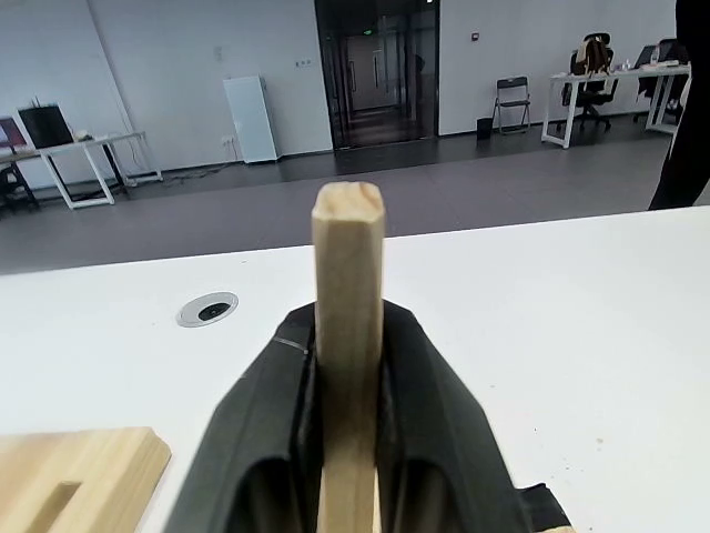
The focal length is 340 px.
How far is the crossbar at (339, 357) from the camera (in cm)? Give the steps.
Actual span ≈ 1.3 cm
Edge pixels: (316, 357), (381, 357)
Apparent span = 381 − 316 = 65 px
Depth = focal length × actual span / apparent span = 340 × 1.3 / 65 = 6.8 cm
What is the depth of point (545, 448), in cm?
17.7
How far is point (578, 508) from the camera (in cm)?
15.0
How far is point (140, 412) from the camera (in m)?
0.23
